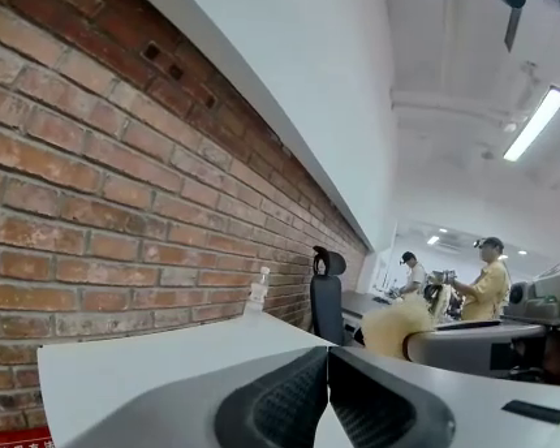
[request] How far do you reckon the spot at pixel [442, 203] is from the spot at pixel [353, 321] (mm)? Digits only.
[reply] 2641
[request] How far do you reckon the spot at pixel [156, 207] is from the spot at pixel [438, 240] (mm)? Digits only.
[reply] 4509
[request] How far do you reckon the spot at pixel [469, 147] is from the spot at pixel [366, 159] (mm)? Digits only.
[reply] 2098
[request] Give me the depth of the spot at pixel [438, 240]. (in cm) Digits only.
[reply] 324.7
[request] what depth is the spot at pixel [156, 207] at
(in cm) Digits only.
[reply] 45.3
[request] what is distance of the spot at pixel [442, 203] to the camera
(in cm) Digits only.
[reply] 251.3
